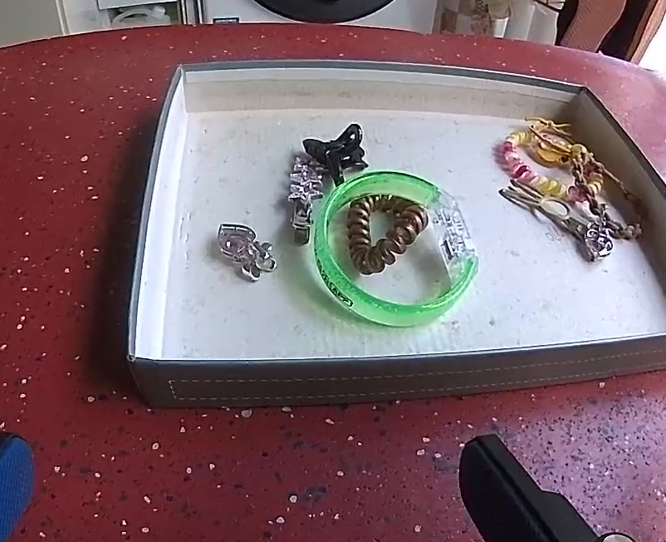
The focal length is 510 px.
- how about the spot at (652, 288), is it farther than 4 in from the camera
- yes
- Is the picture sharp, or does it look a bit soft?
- It looks a bit soft, with fine details on the small trinkets smeared.
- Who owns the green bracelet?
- The photo can't tell me who the green bracelet belongs to.
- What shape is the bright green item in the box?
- A round ring
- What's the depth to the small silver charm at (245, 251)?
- The small silver charm at (245, 251) appears at a camera distance of 8.9 in.
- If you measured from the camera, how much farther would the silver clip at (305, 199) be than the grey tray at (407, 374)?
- The additional distance from the camera to the silver clip at (305, 199), beyond the grey tray at (407, 374), is 2.9 in.
